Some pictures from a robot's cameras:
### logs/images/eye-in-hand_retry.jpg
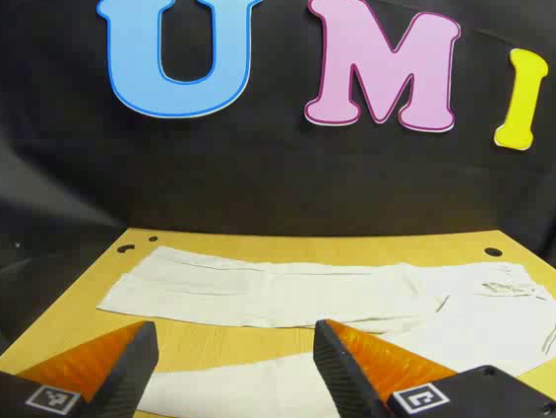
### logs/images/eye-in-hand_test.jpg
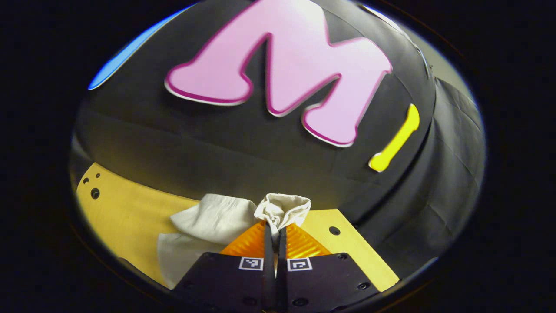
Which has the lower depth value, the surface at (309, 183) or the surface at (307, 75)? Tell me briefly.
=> The surface at (307, 75) is nearer the lens.
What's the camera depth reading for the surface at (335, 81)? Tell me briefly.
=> It's about 19.5 cm away.
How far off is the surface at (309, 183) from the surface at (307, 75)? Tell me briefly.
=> It comes to 30.1 cm.
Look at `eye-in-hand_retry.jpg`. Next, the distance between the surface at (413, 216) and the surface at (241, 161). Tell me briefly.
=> Best guess: 42.4 cm.
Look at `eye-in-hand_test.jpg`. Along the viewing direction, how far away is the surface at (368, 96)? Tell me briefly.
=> It's 22.5 cm away.
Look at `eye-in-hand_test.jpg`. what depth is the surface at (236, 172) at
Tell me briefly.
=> I'd estimate 29.7 cm.
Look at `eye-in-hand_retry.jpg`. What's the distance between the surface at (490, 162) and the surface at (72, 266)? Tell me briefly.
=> It comes to 109.7 cm.
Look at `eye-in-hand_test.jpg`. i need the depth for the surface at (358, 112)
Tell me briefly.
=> Roughly 24.9 cm from the viewpoint.
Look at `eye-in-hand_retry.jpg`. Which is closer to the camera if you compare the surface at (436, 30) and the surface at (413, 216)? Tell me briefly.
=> The closer one is the surface at (436, 30).
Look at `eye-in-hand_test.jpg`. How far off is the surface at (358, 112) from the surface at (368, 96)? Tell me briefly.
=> Just about 5.0 cm.
